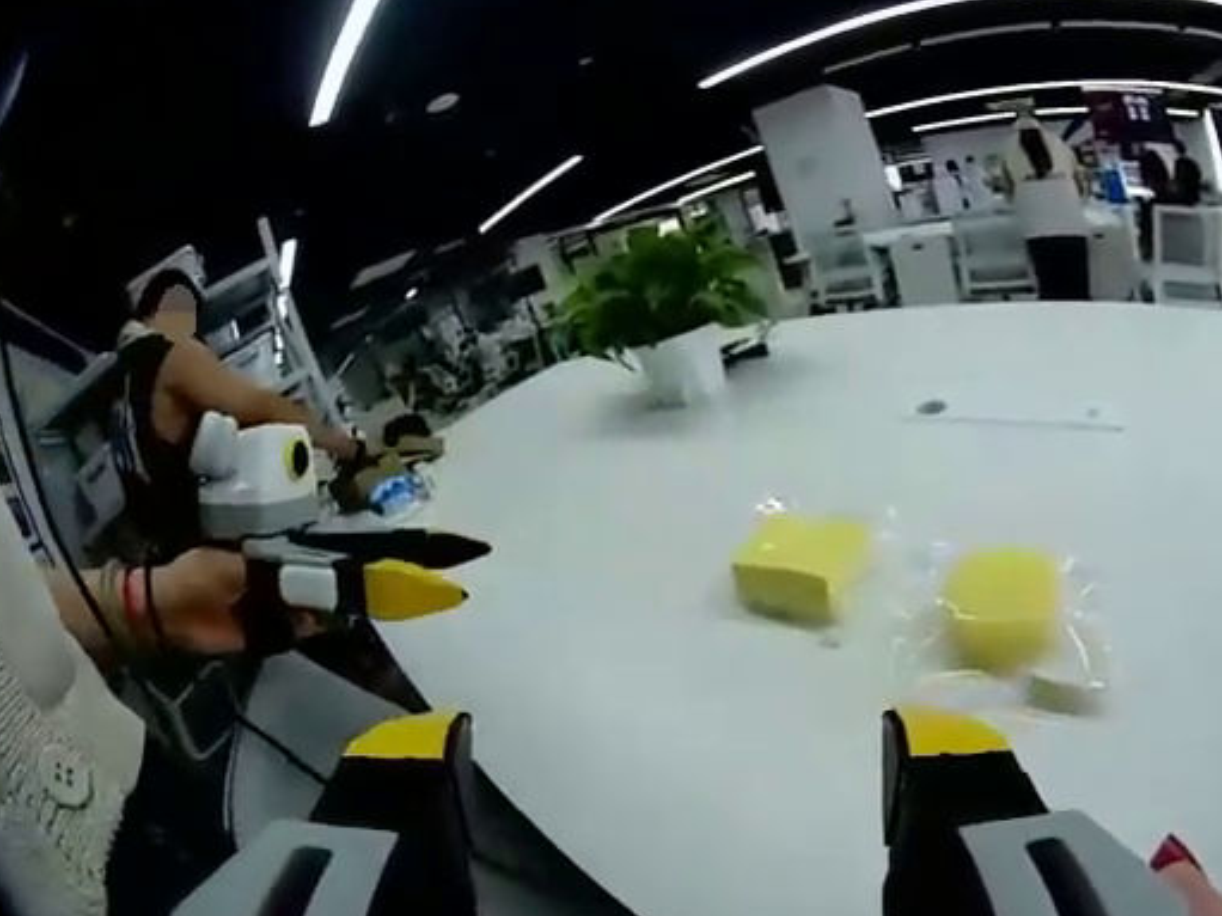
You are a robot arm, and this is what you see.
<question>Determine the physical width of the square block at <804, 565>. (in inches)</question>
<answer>About 3.8 inches.</answer>
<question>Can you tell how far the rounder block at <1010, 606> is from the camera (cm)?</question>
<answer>Somewhere near 24.5 centimeters.</answer>
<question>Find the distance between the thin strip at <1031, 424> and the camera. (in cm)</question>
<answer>The camera is 45.7 centimeters from the thin strip at <1031, 424>.</answer>
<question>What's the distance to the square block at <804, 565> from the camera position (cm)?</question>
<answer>About 34.7 centimeters.</answer>
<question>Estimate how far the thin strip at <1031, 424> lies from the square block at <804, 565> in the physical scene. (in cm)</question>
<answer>I'd say 34.8 centimeters.</answer>
